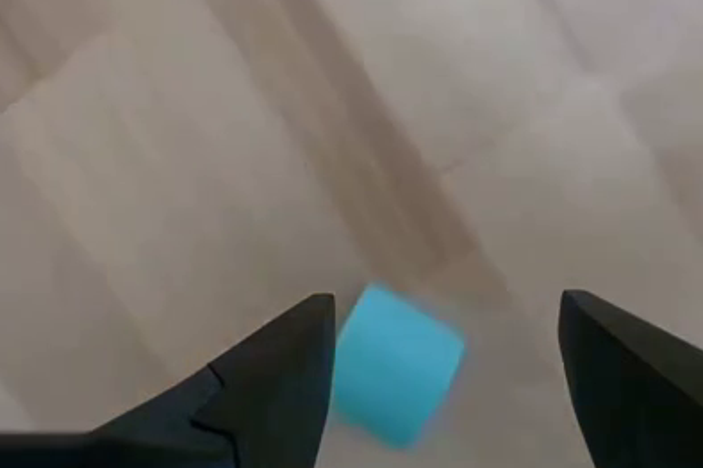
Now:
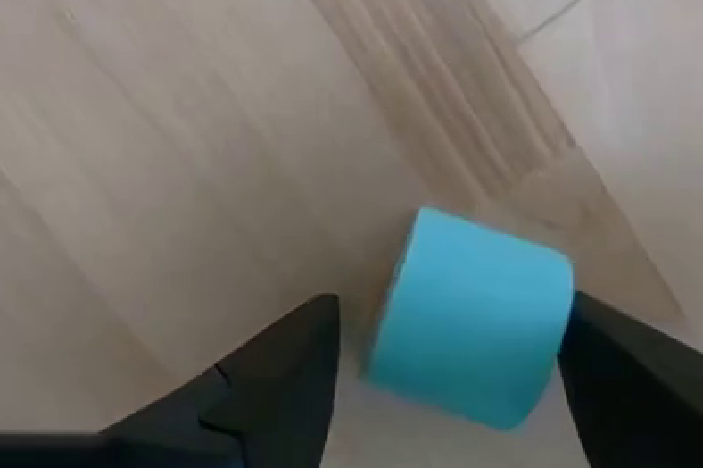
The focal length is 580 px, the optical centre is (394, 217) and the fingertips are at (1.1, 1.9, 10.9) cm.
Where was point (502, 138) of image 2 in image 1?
[426, 236]
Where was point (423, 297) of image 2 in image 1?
[361, 343]
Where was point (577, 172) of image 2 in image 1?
[479, 263]
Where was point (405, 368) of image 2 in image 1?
[348, 392]
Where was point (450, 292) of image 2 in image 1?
[379, 341]
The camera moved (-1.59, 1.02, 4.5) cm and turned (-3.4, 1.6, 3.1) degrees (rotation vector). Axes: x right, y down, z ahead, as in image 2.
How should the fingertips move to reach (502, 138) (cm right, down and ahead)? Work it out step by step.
Match in image 1: (426, 236)
Lens distortion: small
Corrected for the turn = (426, 236) rotated by (3.4, -1.6, -3.1) degrees = (410, 200)
Disparity in x = 410 − 502 = -92 px
Pixels from centre = 410 − 394 = 16 px
Depth = (focal length × move right − pixels from centre × move ahead) / disparity = (580 × (-1.59) − 16 × 4.5) / (-92) = (-922.2 − 72) / (-92) = -994.2 / (-92) = 10.8 cm
Right of the camera = (x − centre x) × depth / focal length = (502 − 394) × 10.8 / 580 = 2.0 cm
Down from the camera = (y − centre y) × depth / focal length = (138 − 217) × 10.8 / 580 = -1.5 cm
From the fingertips = (right, down, depth) − fingertips = (2.0, -1.5, 10.8) − (1.1, 1.9, 10.9) = (0.9, -3.4, -0.1) cm
If I closed now, would that point be between the fingertips? no
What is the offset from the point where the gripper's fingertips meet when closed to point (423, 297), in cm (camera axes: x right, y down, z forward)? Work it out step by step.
Match in image 1: (361, 343)
Lens distortion: small
Corrected for the turn = (361, 343) rotated by (3.4, -1.6, -3.1) degrees = (351, 310)
Disparity in x = 351 − 423 = -72 px
Pixels from centre = 351 − 394 = -43 px
Depth = (focal length × move right − pixels from centre × move ahead) / disparity = (580 × (-1.59) − (-43) × 4.5) / (-72) = (-922.2 − (-193.5)) / (-72) = -728.7 / (-72) = 10.1 cm
Right of the camera = (x − centre x) × depth / focal length = (423 − 394) × 10.1 / 580 = 0.5 cm
Down from the camera = (y − centre y) × depth / focal length = (297 − 217) × 10.1 / 580 = 1.4 cm
From the fingertips = (right, down, depth) − fingertips = (0.5, 1.4, 10.1) − (1.1, 1.9, 10.9) = (-0.6, -0.5, -0.8) cm
If I closed now, would that point be between the fingertips? yes
